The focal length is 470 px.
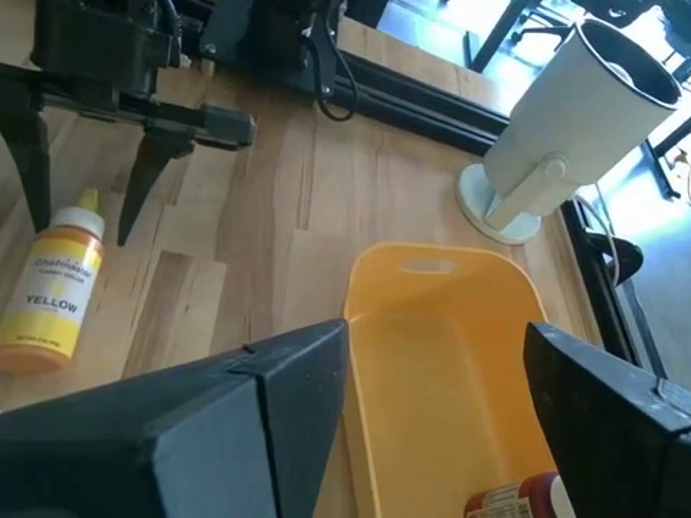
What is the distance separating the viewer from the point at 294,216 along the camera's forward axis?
15.40 inches

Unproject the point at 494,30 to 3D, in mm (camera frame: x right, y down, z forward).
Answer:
(784, -1202, 2365)

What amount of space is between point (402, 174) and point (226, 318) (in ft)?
0.777

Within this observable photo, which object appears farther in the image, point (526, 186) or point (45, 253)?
point (526, 186)

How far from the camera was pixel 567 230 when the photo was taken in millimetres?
516

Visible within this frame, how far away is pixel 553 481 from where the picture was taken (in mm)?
239

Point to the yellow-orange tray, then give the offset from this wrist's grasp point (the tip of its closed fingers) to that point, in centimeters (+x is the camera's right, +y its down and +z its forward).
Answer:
(434, 361), offset (4.6, 6.1, 24.9)

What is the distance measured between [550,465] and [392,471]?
0.105 meters

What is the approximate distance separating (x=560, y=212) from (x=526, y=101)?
0.618ft

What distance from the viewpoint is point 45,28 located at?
0.812 feet

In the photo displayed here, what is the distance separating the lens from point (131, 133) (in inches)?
14.95

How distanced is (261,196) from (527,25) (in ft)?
10.164

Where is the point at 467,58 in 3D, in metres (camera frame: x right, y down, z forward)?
(0.681, -1.123, 2.532)

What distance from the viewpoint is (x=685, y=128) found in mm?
2671

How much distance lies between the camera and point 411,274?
33.0 centimetres

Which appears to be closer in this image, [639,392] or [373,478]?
[639,392]

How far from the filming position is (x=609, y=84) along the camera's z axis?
319 millimetres
